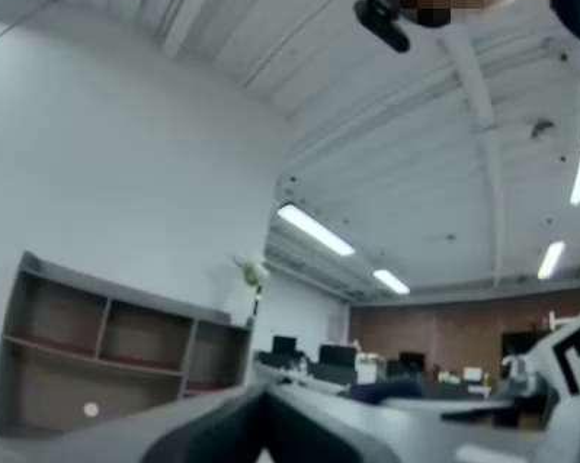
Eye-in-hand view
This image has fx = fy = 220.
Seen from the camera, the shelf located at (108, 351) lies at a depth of 0.52 m.
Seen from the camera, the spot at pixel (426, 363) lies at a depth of 3.79 m.
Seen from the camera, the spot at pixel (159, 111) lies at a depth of 0.94 m.
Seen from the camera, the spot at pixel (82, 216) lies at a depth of 0.59 m.
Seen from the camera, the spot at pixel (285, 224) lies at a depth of 3.13 m.
